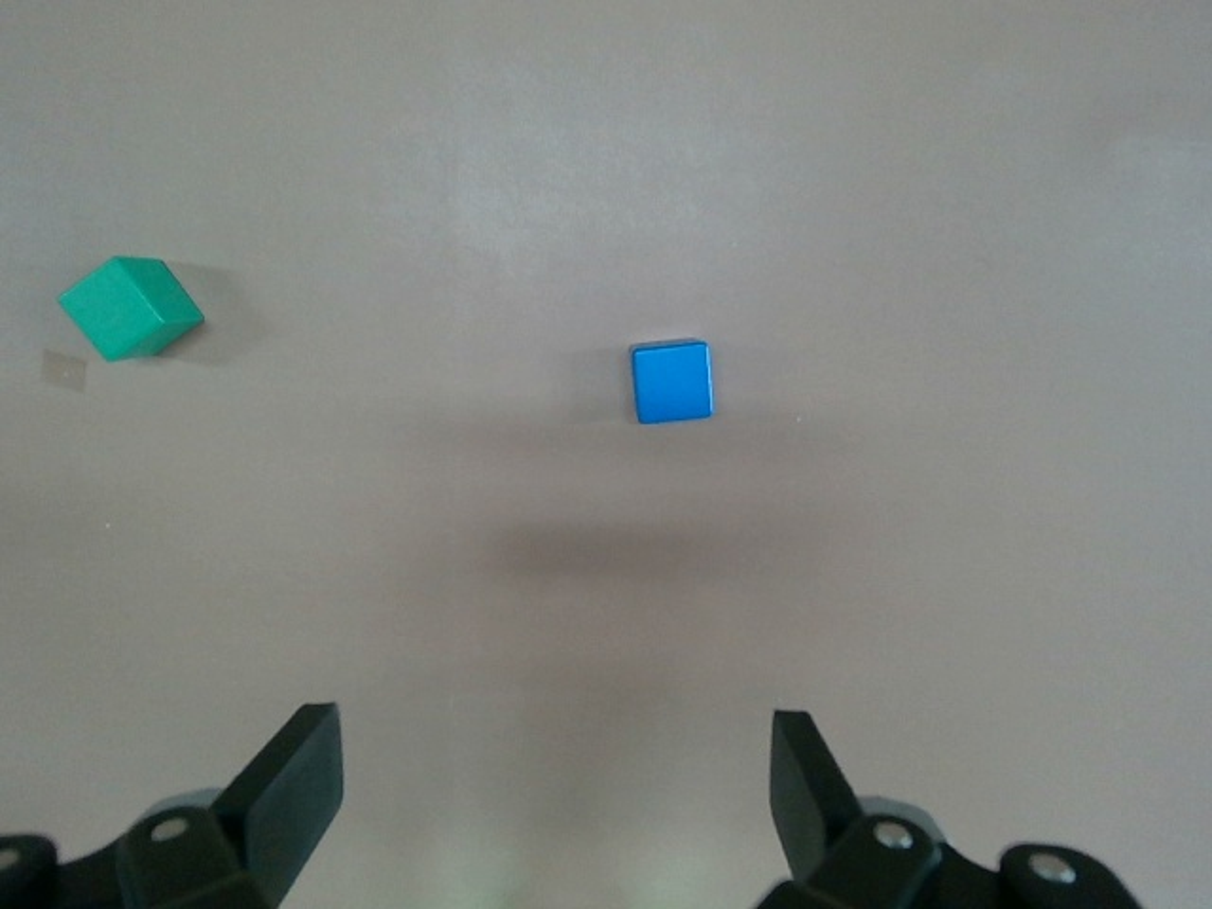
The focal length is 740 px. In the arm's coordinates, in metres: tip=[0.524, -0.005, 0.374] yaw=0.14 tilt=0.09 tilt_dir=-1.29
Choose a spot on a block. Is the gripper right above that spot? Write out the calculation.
Block: at (127, 307)
Spot straight below the gripper: (584, 434)
Gap right in the picture ≈ -0.285 m
Gap up in the picture ≈ 0.096 m
Picture right, in the arm's axes = (cos(yaw), sin(yaw)) = (cos(0.14), sin(0.14)) = (0.990, 0.140)
Picture up, in the arm's axes = (-sin(yaw), cos(yaw)) = (-0.140, 0.990)
Move = gap right × picture right + gap up × picture up = -0.285 × (0.990, 0.140) + 0.096 × (-0.140, 0.990) = (-0.296, 0.055) m
New position = tip + move = (0.524, -0.005) + (-0.296, 0.055) = (0.228, 0.050) m
Length of the move = √((-0.296)² + 0.055²) = 0.301 m
Lined up (within 0.02 m)? 0.301 ≥ 0.02, so no
